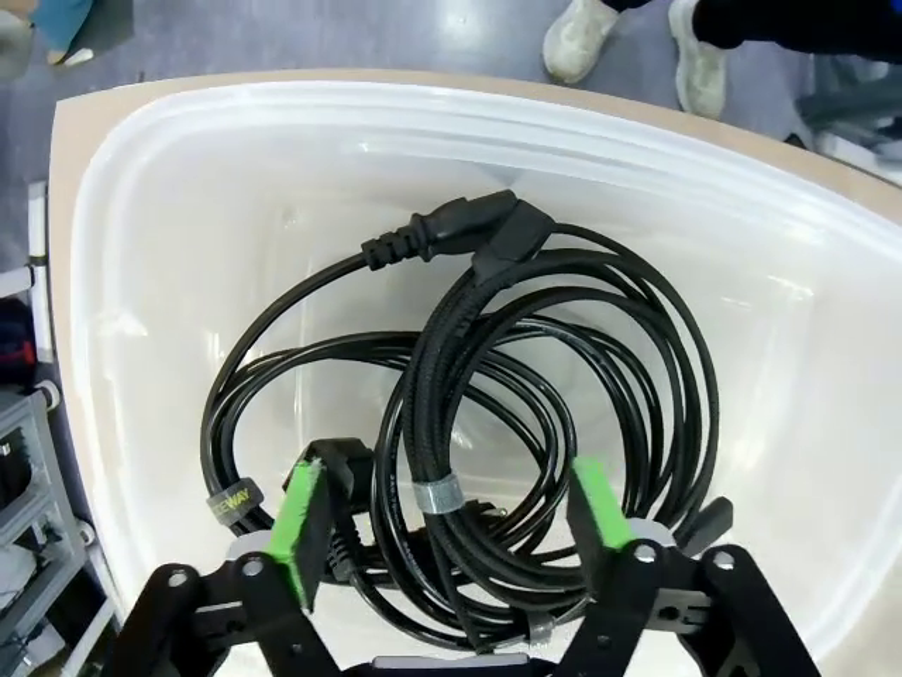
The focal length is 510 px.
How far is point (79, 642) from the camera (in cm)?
113.8
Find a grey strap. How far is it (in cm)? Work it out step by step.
Location: (440, 497)
Endpoints: (416, 502), (461, 489)
Apparent size = √((461 − 416)² + (502 − 489)²) = 47 px
Physical size ≈ 1.6 cm
Depth = focal length × physical size / apparent size = 510 × 1.6 / 47 = 17.4 cm
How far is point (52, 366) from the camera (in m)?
1.144
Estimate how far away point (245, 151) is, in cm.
14.6
